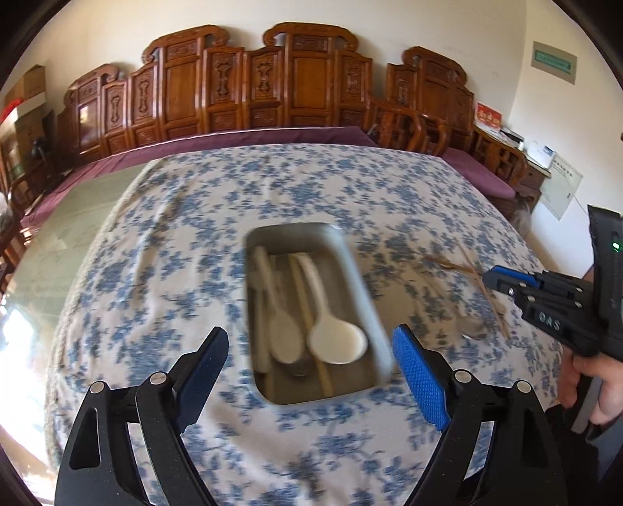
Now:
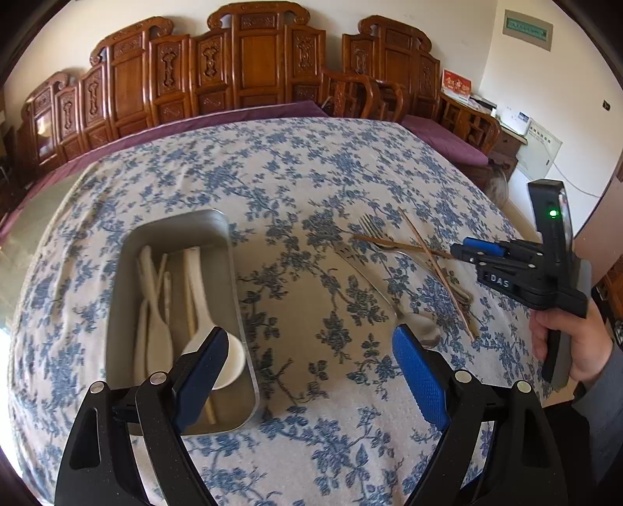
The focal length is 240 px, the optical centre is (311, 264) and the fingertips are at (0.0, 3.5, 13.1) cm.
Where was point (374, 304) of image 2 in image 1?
[441, 308]
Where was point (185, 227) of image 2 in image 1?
[298, 235]
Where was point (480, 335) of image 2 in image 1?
[511, 337]
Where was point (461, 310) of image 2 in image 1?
[498, 317]
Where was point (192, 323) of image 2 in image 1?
[308, 317]
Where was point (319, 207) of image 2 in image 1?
[394, 231]
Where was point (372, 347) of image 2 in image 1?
[442, 338]
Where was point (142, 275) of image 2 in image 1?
[255, 271]
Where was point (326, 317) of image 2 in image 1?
[411, 315]
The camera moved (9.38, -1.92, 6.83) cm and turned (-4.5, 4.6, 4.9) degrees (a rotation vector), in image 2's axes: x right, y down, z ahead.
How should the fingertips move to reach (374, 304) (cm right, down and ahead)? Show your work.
In image 1: (441, 308)
Lens distortion: too large to triangulate
Depth ≈ 23.8 cm
Right of the camera ≈ 6.5 cm
Down from the camera ≈ 4.1 cm
From the fingertips = (right, down, depth) − fingertips = (6.5, 4.1, 23.8) − (0.0, 3.5, 13.1) = (6.5, 0.6, 10.7) cm
If I closed now, would that point be between the fingertips? no
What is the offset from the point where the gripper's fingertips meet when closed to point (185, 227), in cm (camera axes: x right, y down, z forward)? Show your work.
In image 1: (298, 235)
Lens distortion: too large to triangulate
Depth ≈ 23.6 cm
Right of the camera ≈ -13.8 cm
Down from the camera ≈ -4.1 cm
From the fingertips = (right, down, depth) − fingertips = (-13.8, -4.1, 23.6) − (0.0, 3.5, 13.1) = (-13.8, -7.6, 10.5) cm
If I closed now, would that point be between the fingertips? no
